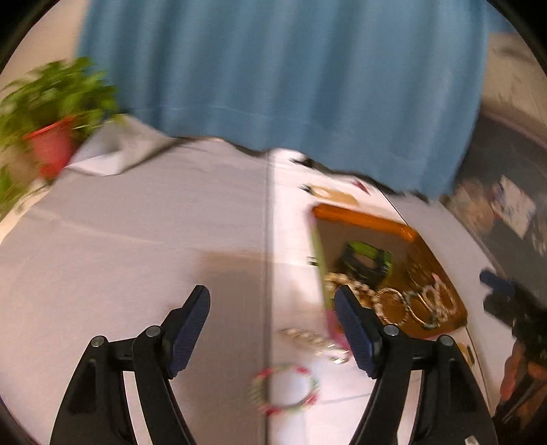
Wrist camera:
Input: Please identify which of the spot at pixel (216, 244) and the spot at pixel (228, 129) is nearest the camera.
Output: Looks like the spot at pixel (216, 244).
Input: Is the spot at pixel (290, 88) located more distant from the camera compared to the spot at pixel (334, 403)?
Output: yep
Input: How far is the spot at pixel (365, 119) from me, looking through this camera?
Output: It's about 17.1 inches away.
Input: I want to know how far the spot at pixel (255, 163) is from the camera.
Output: Estimated at 19.7 inches.
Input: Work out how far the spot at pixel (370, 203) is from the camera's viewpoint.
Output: Maybe 18.2 inches.
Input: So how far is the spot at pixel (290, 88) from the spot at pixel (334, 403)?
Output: Around 23.3 inches.
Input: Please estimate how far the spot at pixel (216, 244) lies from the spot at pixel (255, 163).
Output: It comes to 11.9 inches.
